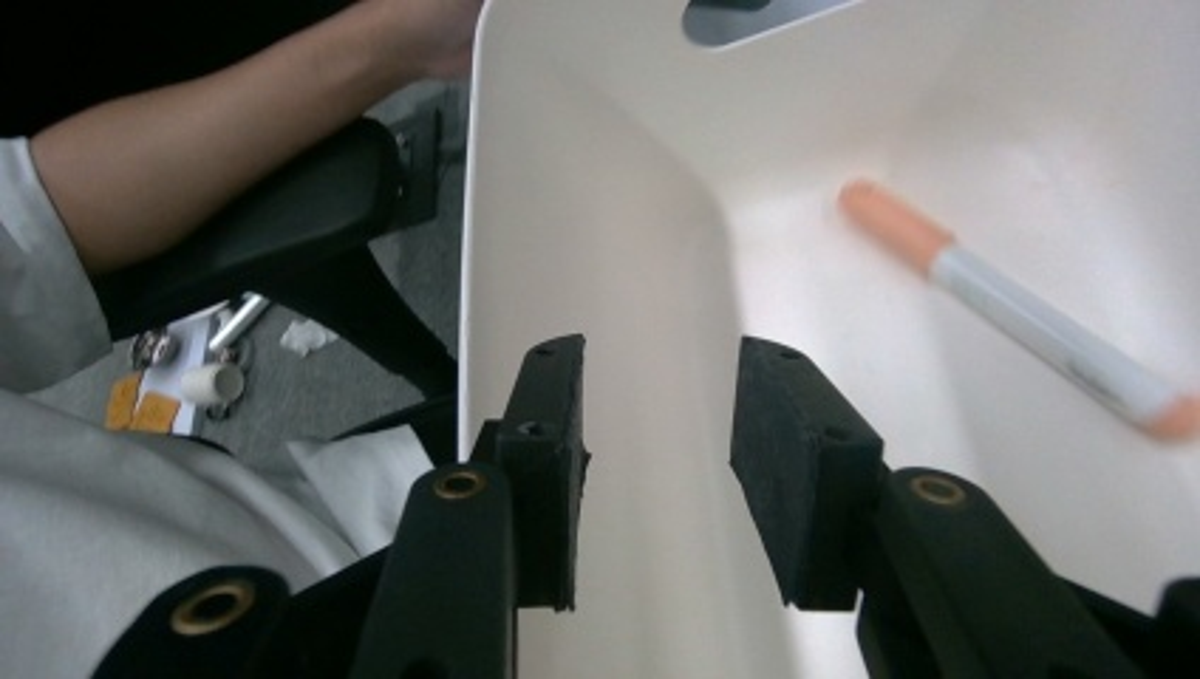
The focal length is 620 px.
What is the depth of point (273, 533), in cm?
36.1
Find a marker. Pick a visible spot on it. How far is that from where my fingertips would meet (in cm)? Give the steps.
Where the fingertips would meet: at (648, 375), depth: about 11.2 cm
Marker: at (1122, 386), depth: about 19.0 cm
Forward = object depth - fingertip depth = 19.0 - 11.2 = 7.8 cm
Right of the fingertips: about 15.4 cm
Down from the fingertips: about 0.8 cm
Distance = sqrt(forward^2 + right^2 + down^2) = sqrt(7.8^2 + 15.4^2 + 0.8^2) = 17.3 cm
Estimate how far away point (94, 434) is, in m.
0.337
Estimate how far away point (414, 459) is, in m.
0.403
